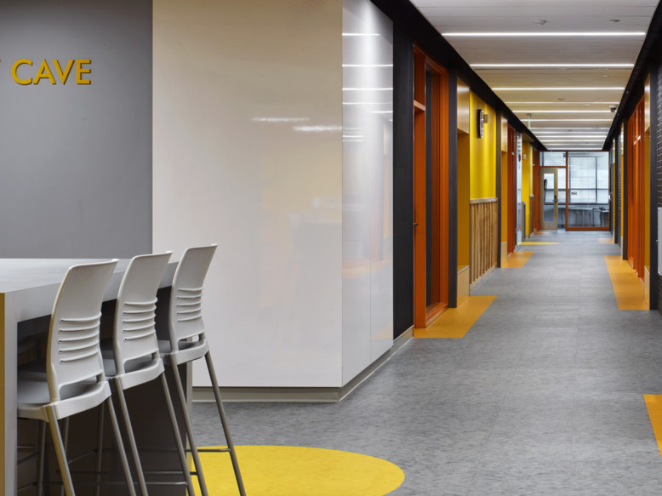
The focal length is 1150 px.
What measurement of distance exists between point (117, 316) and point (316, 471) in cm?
204

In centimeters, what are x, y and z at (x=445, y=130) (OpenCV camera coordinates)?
(131, -134, 1316)

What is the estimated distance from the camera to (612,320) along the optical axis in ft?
39.0

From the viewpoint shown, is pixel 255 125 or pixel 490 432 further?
pixel 255 125

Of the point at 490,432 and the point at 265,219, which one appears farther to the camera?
the point at 265,219

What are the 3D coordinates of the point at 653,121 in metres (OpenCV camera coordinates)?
(3.61, -1.42, 12.74)

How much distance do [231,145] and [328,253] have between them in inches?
36.9

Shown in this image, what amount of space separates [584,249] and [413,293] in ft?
55.8

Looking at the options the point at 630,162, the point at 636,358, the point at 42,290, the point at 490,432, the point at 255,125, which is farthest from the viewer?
the point at 630,162

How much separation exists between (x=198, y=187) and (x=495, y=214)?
12907 millimetres

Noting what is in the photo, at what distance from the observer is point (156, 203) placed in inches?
294

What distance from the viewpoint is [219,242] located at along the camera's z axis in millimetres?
7409

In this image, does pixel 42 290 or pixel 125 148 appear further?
pixel 125 148

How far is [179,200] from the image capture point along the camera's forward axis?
7459 mm

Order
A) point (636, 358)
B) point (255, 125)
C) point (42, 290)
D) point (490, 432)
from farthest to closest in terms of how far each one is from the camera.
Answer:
point (636, 358)
point (255, 125)
point (490, 432)
point (42, 290)

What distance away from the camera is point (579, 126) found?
25.2 meters

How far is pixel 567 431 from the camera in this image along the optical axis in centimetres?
624

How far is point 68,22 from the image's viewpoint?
7.52 metres

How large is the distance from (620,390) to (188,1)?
3794mm

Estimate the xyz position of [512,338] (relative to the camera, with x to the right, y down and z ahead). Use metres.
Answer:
(1.67, 0.83, 10.49)

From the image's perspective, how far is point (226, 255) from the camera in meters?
7.45

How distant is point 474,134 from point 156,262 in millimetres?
12567

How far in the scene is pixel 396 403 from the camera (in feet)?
24.0
